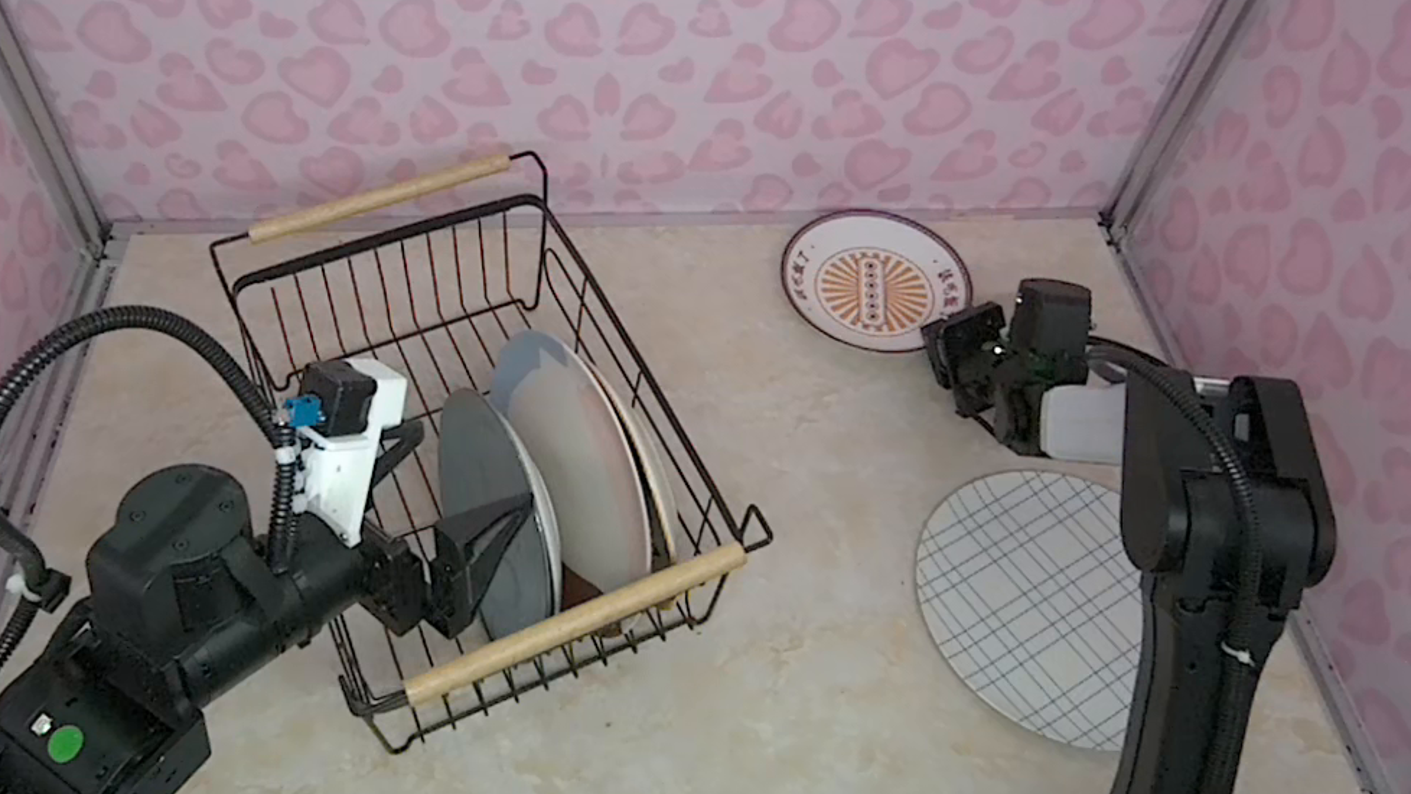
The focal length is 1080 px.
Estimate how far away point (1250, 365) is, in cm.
106.1
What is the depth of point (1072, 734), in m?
0.858
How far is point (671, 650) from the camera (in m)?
0.906
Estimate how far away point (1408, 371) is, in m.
0.874
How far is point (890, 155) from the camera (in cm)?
120.5
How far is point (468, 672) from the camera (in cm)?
70.3
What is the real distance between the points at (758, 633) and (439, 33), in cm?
64.3
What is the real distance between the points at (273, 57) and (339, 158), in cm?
14.2
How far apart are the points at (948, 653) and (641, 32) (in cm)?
64.2
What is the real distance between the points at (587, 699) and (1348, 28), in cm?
86.3
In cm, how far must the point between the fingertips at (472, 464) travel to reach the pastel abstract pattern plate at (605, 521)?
22.4
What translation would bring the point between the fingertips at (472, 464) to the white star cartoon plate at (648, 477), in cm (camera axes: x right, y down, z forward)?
11.8, 2.8, 13.6
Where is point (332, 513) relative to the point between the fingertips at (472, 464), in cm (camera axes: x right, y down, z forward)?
-6.7, 1.4, -8.5
